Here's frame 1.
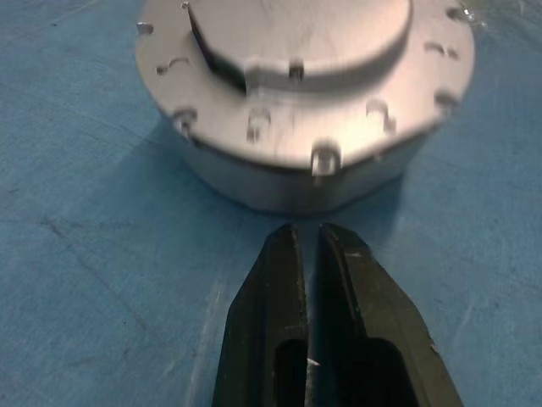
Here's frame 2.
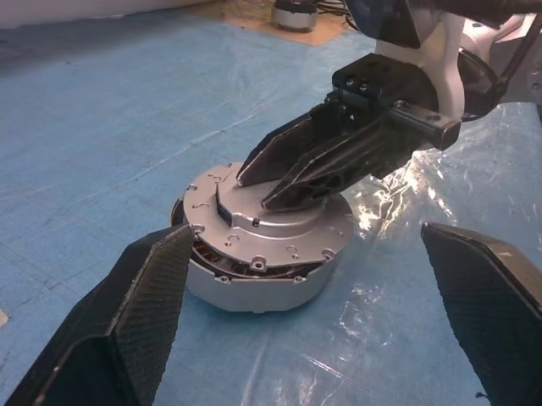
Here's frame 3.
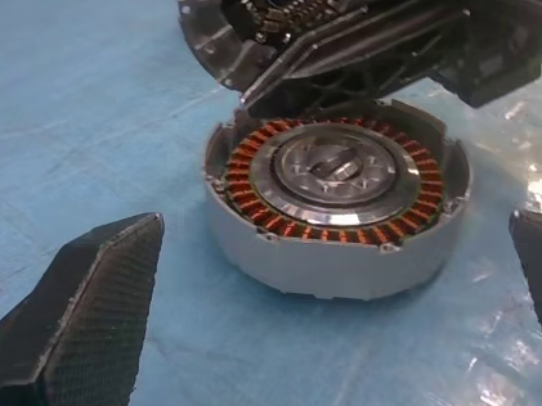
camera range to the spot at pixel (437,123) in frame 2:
0.141 m
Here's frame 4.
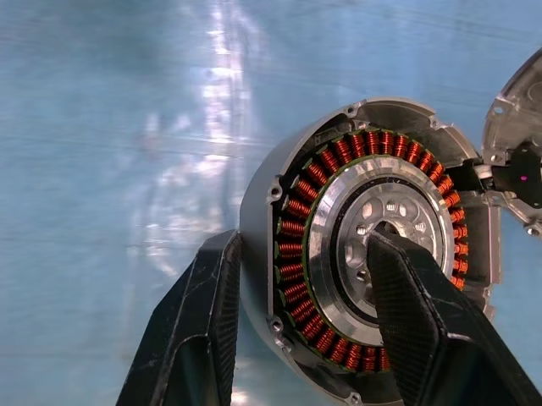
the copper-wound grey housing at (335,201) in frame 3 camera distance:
0.161 m
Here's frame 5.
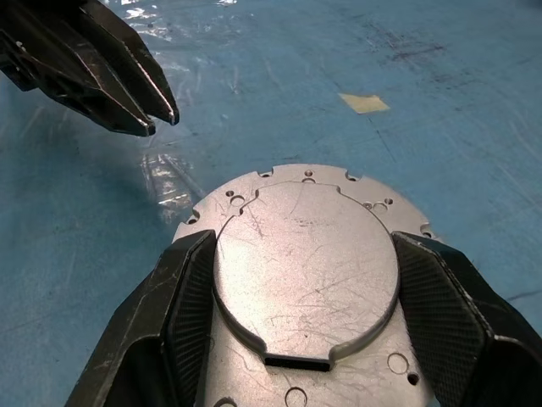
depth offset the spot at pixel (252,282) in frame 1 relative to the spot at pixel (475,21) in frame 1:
-0.110 m
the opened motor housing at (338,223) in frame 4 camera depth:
0.100 m
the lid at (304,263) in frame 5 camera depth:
0.094 m
